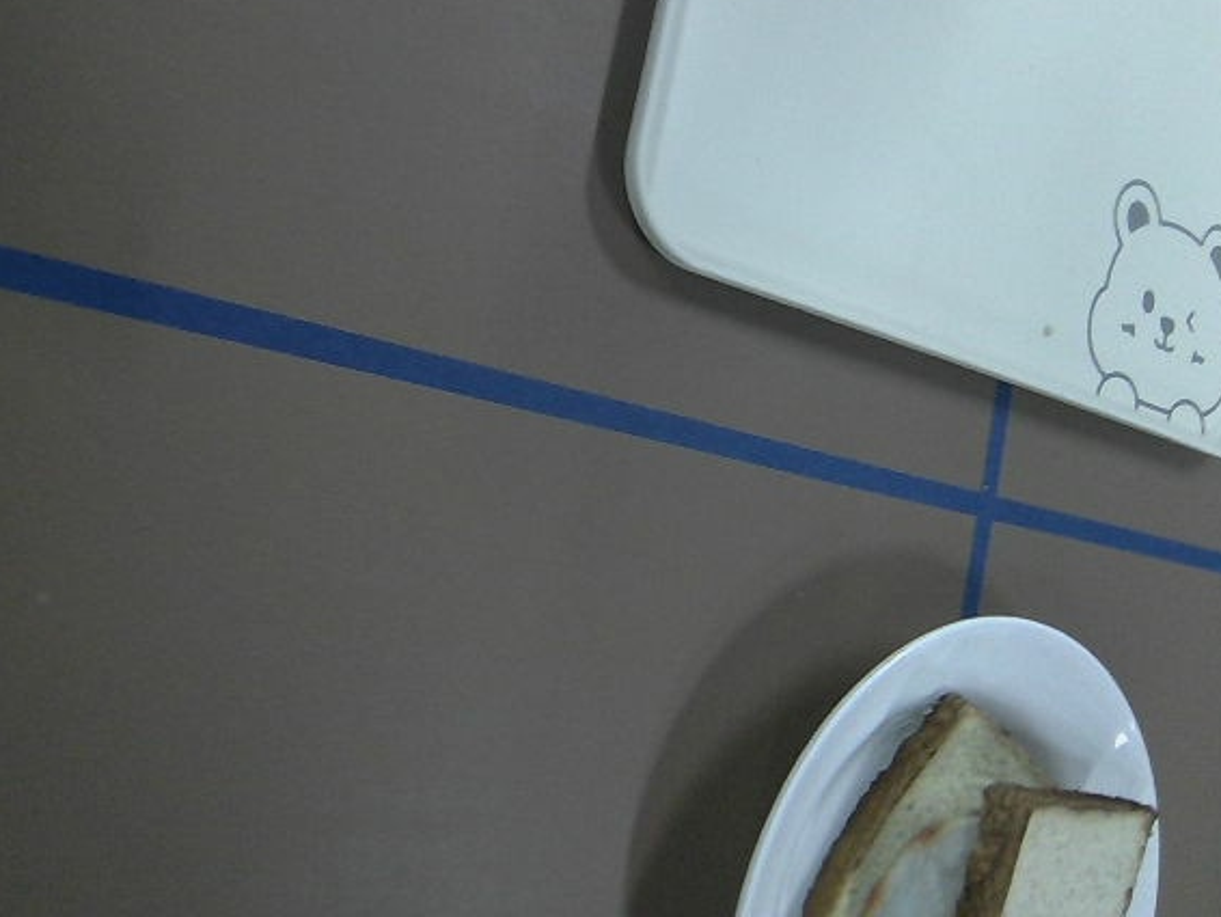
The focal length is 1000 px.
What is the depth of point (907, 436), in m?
0.39
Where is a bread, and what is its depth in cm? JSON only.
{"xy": [941, 771], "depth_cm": 35.9}
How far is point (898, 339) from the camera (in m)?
0.37
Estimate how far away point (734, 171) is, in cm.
34.0
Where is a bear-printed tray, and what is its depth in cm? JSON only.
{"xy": [937, 119], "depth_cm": 38.8}
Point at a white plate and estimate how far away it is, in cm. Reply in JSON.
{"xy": [1017, 667], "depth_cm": 37.5}
